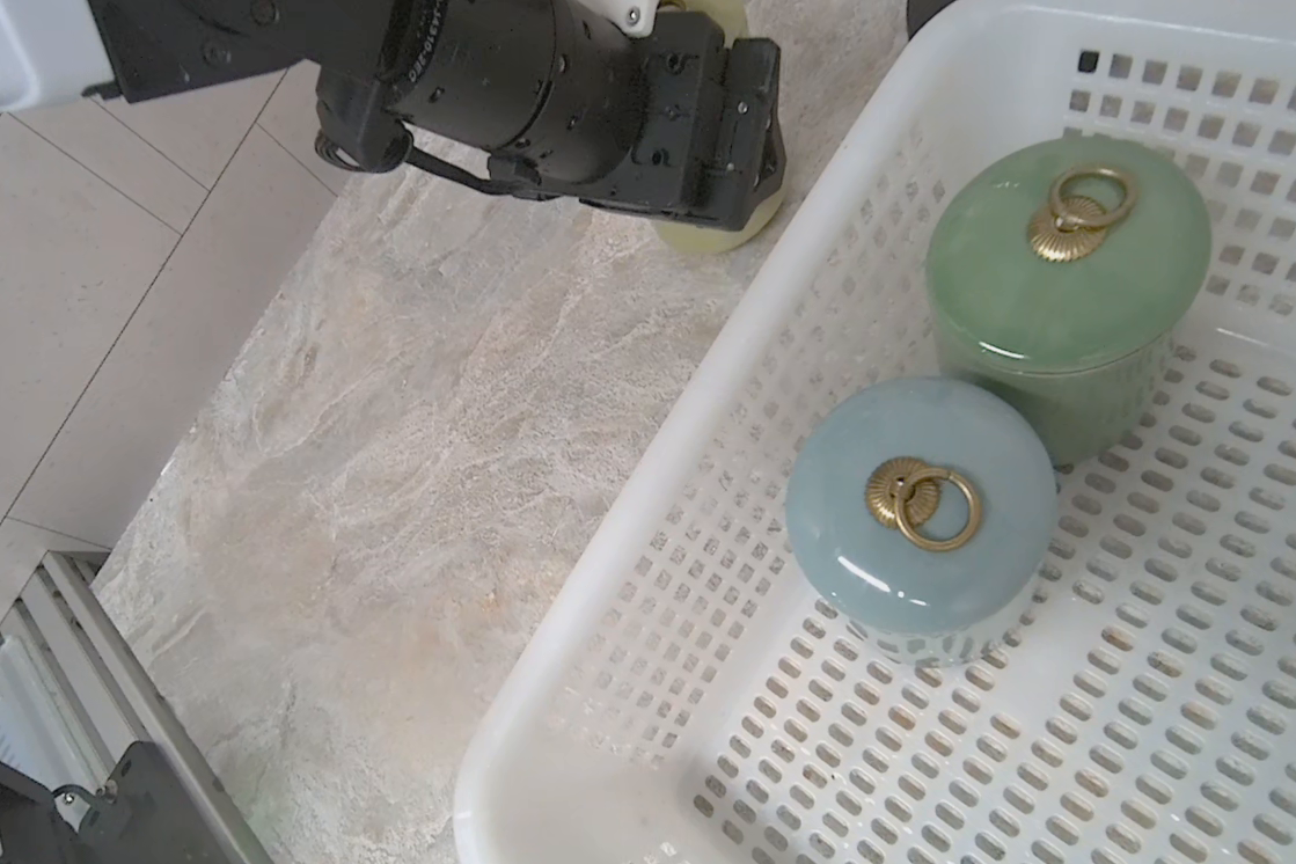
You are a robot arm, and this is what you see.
Measured from the camera, the green canister @ [1070, 246] is 24.1 cm away.
For the blue canister @ [924, 491], the width is 8.3 cm.
